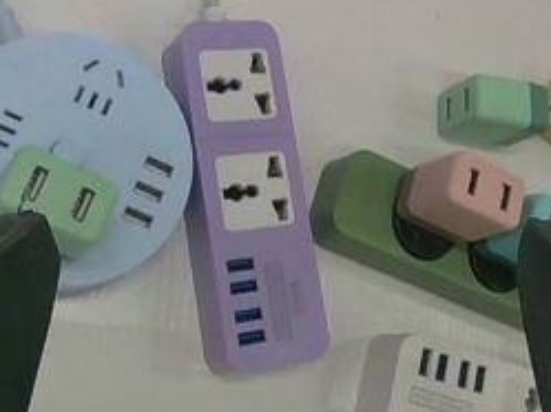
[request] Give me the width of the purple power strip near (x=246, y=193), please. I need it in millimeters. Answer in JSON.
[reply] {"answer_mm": 52}
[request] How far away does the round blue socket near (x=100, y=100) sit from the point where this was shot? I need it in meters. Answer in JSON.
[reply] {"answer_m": 0.369}
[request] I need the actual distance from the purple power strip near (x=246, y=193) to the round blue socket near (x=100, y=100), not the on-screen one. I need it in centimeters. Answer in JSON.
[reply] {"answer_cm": 7.5}
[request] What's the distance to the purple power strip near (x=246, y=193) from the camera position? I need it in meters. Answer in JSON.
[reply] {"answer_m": 0.387}
